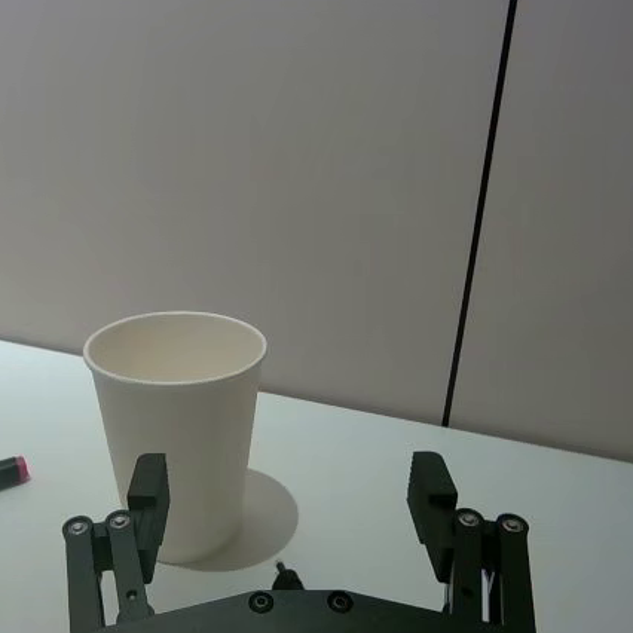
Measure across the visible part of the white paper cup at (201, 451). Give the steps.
Actual size ≈ 13.0 cm
Edges: (165, 312), (225, 543)
Size in pixels = sqrt((225 - 165)^2 + (543 - 312)^2) = 239 px
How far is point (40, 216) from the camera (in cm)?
50.0
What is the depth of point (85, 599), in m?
0.13
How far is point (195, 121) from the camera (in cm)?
42.1
